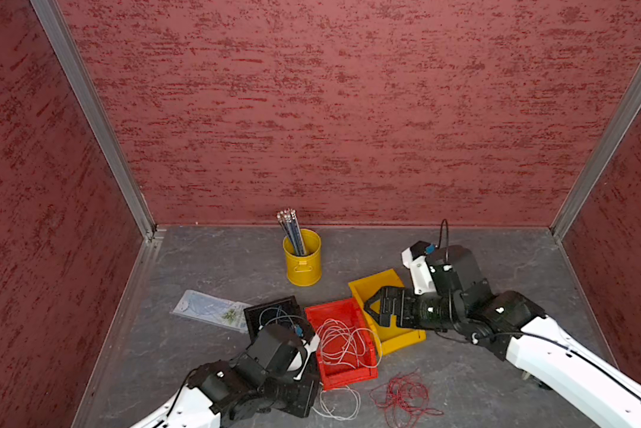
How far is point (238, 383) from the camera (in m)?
0.571
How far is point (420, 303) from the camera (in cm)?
68.9
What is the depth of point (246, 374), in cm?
61.1
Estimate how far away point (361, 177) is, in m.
1.129
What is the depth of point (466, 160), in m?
1.096
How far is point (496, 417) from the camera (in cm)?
89.2
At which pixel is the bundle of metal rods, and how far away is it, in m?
(288, 217), 1.008 m
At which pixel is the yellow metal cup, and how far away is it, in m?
(301, 271), 1.061 m
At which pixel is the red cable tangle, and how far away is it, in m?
(402, 400), 0.920 m
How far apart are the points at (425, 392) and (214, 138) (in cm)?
76.2
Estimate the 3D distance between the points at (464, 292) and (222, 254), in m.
0.756
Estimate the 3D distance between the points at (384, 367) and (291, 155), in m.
0.565
